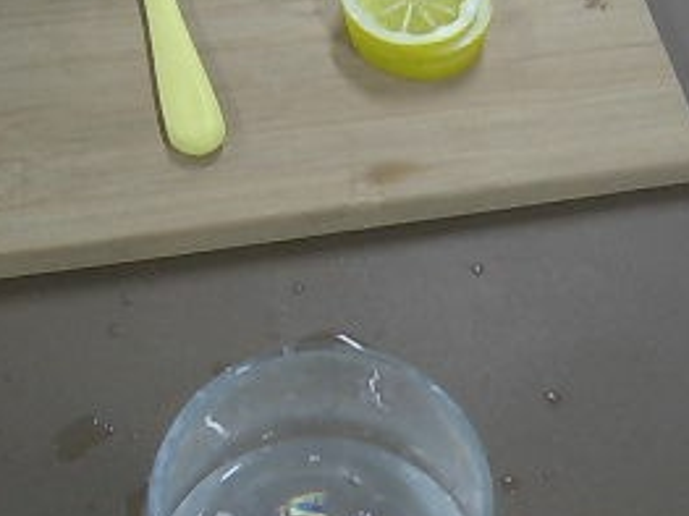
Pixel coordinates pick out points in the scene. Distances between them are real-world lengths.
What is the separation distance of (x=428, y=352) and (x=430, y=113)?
10.2 cm

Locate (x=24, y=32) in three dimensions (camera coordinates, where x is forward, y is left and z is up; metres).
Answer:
(0.507, 0.127, 0.090)

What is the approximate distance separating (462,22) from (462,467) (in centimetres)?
29.4

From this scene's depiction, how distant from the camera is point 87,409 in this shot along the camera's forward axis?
0.440 meters

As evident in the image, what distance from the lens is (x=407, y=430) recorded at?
240mm

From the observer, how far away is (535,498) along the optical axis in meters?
0.427

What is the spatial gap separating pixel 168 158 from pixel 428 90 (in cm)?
10.9

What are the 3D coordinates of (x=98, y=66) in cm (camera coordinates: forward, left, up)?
(50.0, 9.7, 7.6)

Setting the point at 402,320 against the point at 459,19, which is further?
the point at 459,19

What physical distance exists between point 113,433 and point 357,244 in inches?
4.67

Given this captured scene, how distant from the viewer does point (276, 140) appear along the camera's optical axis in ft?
1.595

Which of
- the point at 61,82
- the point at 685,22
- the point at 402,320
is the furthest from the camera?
the point at 685,22

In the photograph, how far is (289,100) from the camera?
49.6cm

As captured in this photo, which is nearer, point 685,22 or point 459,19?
point 459,19

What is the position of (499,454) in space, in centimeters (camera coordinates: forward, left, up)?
(43.6, -5.6, -7.1)

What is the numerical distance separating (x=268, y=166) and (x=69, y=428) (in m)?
0.124

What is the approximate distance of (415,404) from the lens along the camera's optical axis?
9.31 inches

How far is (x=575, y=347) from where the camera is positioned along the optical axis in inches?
18.15

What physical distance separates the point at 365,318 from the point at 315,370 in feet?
0.744

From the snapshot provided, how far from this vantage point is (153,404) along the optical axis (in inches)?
17.39

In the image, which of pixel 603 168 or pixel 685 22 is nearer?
pixel 603 168

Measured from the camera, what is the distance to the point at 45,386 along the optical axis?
44.5 centimetres

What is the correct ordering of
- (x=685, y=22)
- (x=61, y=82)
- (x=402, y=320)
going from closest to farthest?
1. (x=402, y=320)
2. (x=61, y=82)
3. (x=685, y=22)
